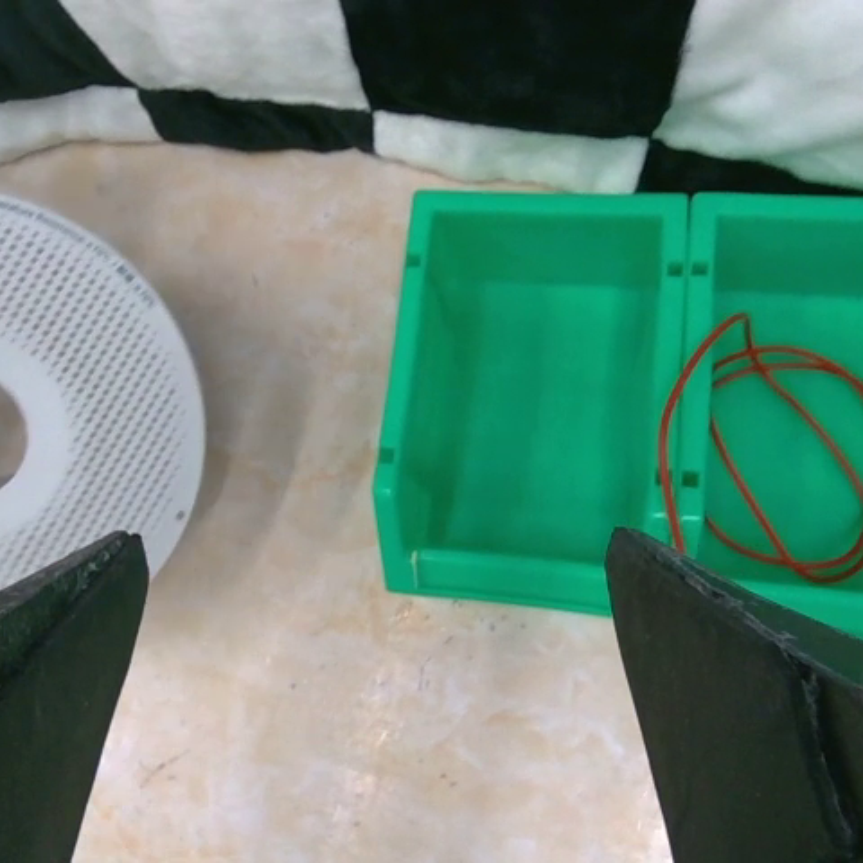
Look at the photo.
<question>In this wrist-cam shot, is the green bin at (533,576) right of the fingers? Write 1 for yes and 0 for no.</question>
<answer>1</answer>
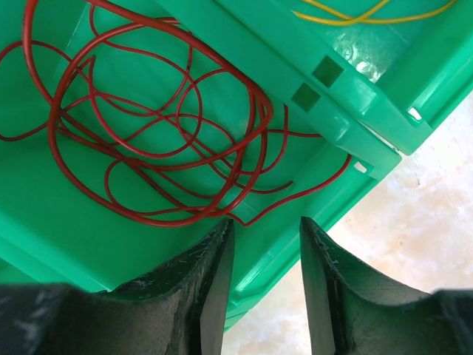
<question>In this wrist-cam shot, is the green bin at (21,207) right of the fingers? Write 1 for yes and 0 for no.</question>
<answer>0</answer>
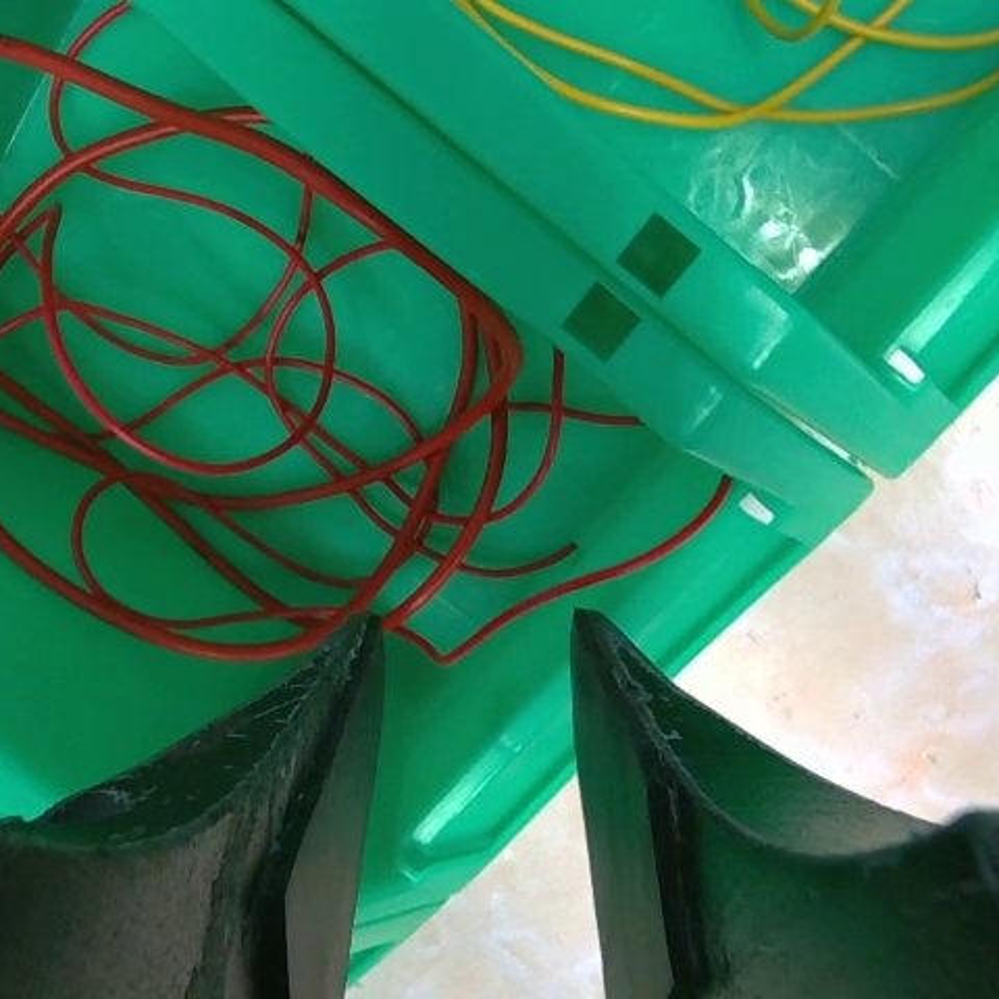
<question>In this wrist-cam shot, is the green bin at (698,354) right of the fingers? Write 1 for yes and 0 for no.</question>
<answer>1</answer>
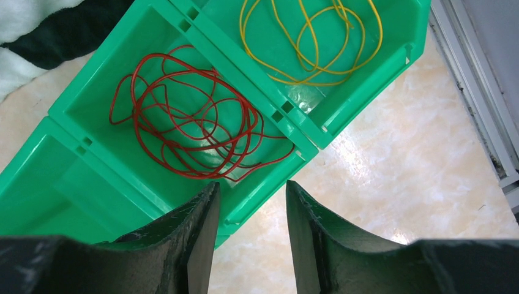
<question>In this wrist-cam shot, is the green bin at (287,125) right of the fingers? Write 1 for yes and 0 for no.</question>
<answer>1</answer>
